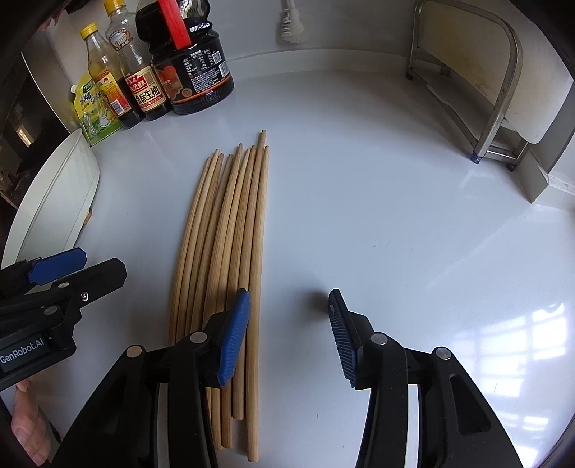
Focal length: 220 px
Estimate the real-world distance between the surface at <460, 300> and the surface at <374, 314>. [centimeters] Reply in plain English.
The segment joining the surface at <460, 300> and the surface at <374, 314> has a length of 7 centimeters.
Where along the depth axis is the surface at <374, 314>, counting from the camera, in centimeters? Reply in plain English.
In this image, the depth of the surface at <374, 314> is roughly 12 centimeters.
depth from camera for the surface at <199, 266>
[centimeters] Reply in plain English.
The surface at <199, 266> appears at a camera distance of 14 centimeters.
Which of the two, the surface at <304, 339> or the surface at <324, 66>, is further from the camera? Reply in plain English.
Between the surface at <304, 339> and the surface at <324, 66>, the one lying at greater depth is the surface at <324, 66>.
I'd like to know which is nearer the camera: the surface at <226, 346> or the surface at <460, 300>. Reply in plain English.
Comparing how far the surface at <226, 346> and the surface at <460, 300> are from the camera, the nearer is the surface at <226, 346>.
